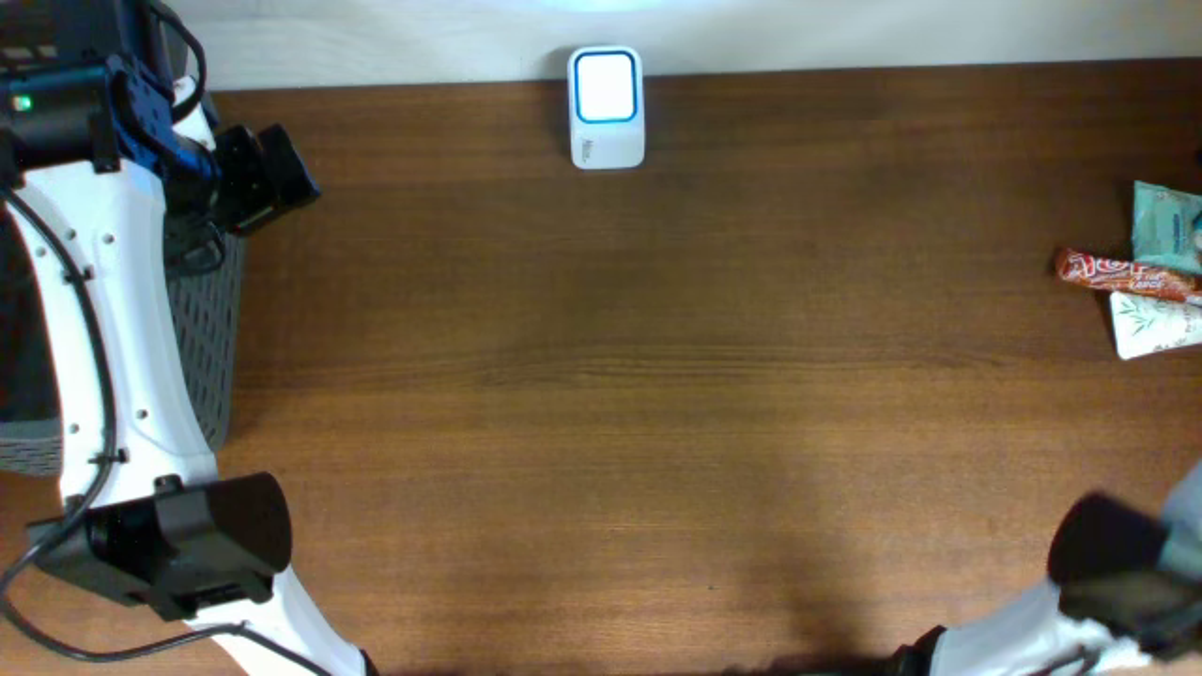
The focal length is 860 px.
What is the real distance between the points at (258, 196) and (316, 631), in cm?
31.9
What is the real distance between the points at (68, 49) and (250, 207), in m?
0.151
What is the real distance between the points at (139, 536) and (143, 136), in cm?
22.6
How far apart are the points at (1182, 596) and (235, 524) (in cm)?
52.0
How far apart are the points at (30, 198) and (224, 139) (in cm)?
20.3
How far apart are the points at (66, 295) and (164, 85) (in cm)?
17.7
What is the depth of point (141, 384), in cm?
44.1
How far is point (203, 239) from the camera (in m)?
0.624
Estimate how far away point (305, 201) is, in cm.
65.0
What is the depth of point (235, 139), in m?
0.630
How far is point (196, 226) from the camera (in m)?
0.607
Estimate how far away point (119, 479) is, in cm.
43.4
